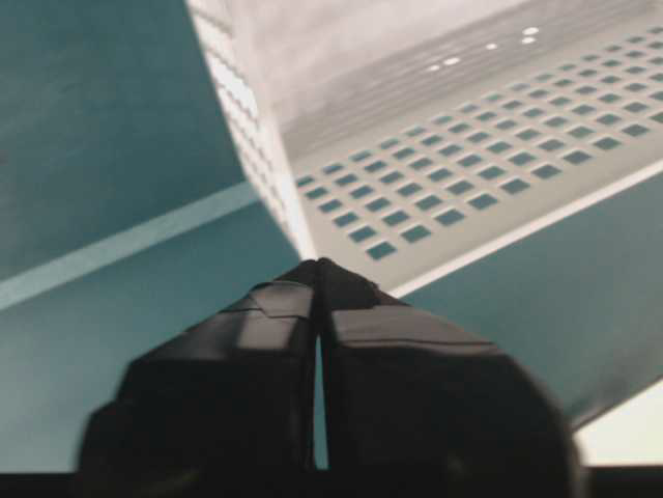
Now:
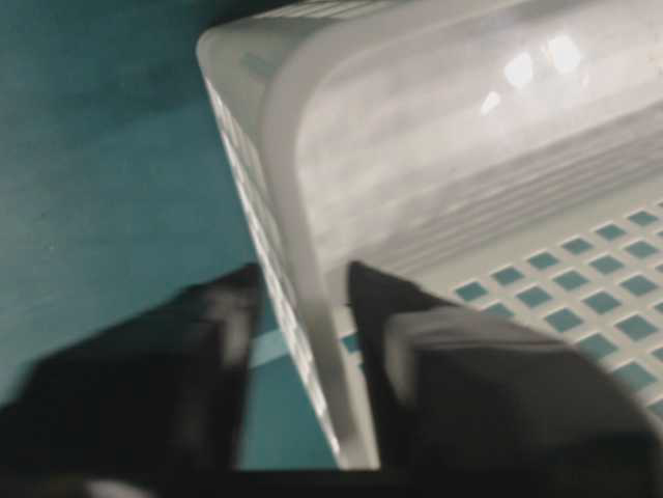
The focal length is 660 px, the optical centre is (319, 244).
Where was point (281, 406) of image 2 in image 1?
[249, 254]
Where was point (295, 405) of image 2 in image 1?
[260, 254]
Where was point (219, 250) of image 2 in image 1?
[193, 126]
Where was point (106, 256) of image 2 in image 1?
[112, 130]
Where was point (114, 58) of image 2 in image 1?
out of view
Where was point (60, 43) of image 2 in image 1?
out of view
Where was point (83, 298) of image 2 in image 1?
[97, 162]
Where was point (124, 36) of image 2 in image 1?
out of view
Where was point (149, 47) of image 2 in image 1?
out of view
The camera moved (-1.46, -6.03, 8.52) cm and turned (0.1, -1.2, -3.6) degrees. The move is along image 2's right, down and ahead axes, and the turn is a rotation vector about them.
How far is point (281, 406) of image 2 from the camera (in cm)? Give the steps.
Match in image 1: (249, 254)
Lens distortion: small
Without the rotation = (249, 254) rotated by (-0.1, 1.2, 3.6) degrees = (262, 251)
Shift in y = 251 − 406 = -155 px
Pixels from centre = 251 − 244 = 7 px
Depth = (focal length × move down − pixels from centre × move ahead) / shift = (660 × (-6.03) − 7 × 8.52) / (-155) = (-3979.8 − 59.64) / (-155) = -4039.44 / (-155) = 26.1 cm
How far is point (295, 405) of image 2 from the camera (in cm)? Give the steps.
Match in image 1: (260, 254)
Lens distortion: small
Without the rotation = (260, 254) rotated by (-0.1, 1.2, 3.6) degrees = (273, 252)
Shift in y = 252 − 405 = -153 px
Pixels from centre = 252 − 244 = 8 px
Depth = (focal length × move down − pixels from centre × move ahead) / shift = (660 × (-6.03) − 8 × 8.52) / (-153) = (-3979.8 − 68.16) / (-153) = -4047.96 / (-153) = 26.5 cm
